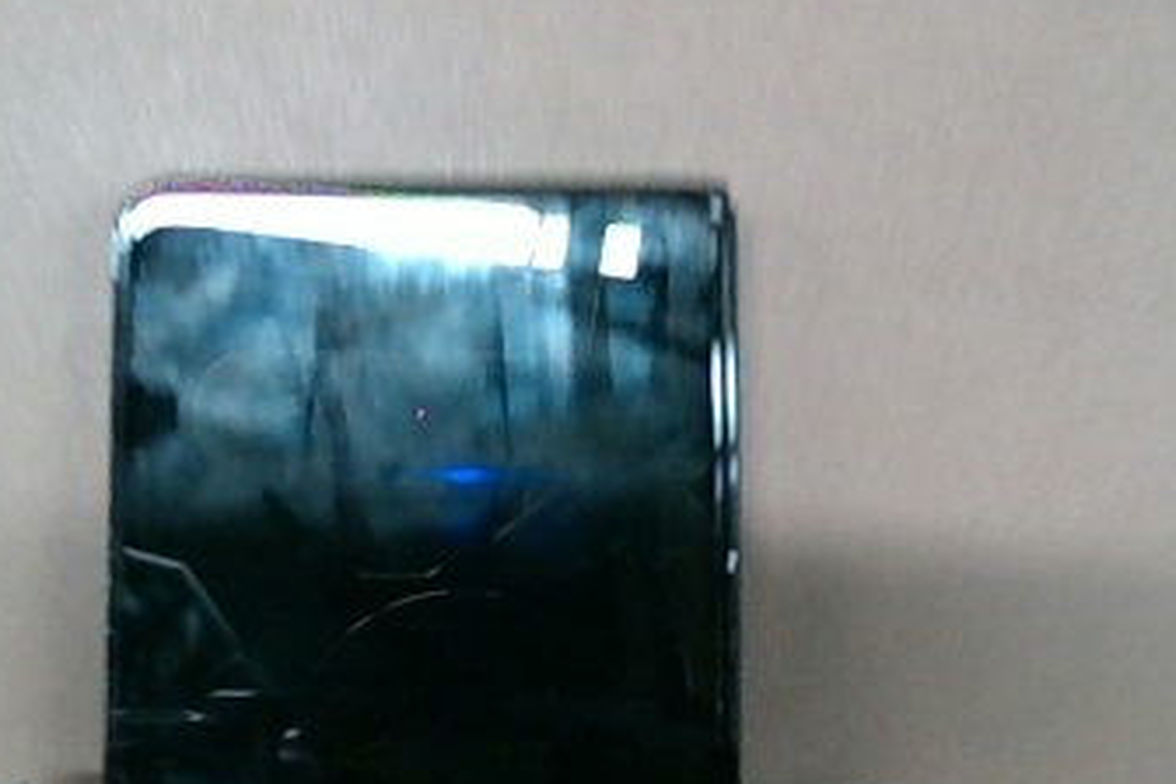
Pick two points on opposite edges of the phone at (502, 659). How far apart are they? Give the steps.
Actual size ~ 7.0 cm
Edge pixels: (110, 659), (736, 659)
Size in pixels = 736 - 110 = 626 px
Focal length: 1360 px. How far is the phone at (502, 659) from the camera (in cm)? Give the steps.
Depth = focal length * actual size / size in pixels = 1360 * 7.0 / 626 = 15.2 cm
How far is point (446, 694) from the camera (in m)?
0.151
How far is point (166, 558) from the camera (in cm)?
15.1
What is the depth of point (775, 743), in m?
0.161
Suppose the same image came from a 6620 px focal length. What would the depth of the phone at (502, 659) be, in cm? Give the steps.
Depth = focal length * actual size / size in pixels = 6620 * 7.0 / 626 = 74.0 cm
